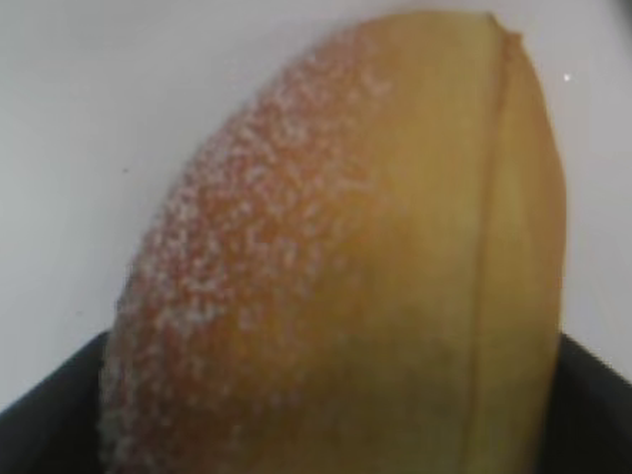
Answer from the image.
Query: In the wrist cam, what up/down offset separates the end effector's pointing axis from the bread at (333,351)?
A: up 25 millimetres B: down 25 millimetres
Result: A: up 25 millimetres
